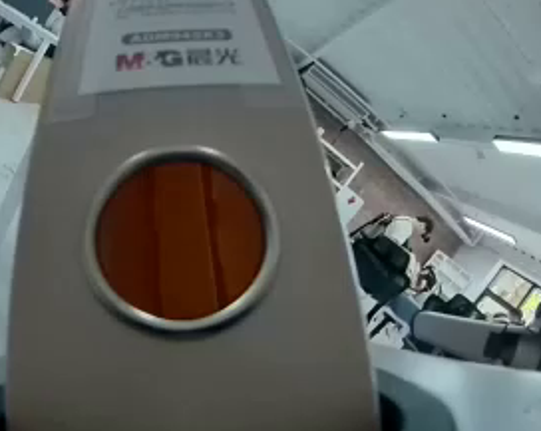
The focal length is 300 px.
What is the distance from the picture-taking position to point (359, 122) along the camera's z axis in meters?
5.306

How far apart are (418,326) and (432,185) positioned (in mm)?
6680

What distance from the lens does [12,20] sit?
1.769 meters

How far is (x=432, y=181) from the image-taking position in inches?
242.10

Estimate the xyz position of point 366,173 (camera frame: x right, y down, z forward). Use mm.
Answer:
(1878, -785, 5905)

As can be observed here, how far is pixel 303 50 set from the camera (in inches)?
178.37

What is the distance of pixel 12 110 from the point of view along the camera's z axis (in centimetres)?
191.1

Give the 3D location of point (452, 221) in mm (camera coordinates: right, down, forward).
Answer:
(3980, 163, 6455)

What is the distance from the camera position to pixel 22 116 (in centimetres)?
198.5

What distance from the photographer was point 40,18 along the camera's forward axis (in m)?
1.857

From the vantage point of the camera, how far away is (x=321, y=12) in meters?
3.405

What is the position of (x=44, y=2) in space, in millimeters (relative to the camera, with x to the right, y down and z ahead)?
(-1918, -1956, 1811)

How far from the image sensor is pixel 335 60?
4392mm
